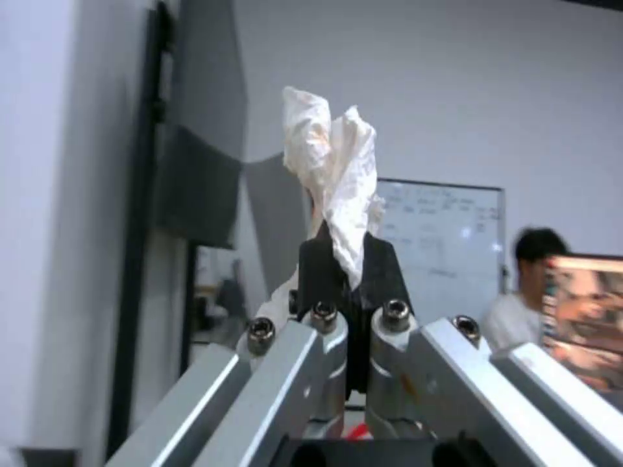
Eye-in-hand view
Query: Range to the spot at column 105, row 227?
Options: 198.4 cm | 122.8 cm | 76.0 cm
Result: 76.0 cm
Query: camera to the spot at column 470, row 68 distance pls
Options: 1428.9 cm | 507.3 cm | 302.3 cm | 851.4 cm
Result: 302.3 cm
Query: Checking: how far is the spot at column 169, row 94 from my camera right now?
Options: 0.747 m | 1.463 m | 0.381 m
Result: 0.747 m
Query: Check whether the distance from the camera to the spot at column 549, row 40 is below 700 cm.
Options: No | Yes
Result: Yes
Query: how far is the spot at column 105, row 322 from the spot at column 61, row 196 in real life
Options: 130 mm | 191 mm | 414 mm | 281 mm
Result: 281 mm
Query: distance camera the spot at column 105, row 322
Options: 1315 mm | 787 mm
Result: 787 mm
